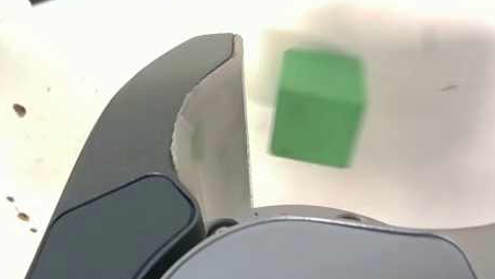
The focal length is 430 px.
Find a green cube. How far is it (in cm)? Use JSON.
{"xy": [319, 107], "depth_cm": 19.2}
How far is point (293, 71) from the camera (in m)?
0.204
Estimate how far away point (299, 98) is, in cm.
19.2
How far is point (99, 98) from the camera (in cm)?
26.6
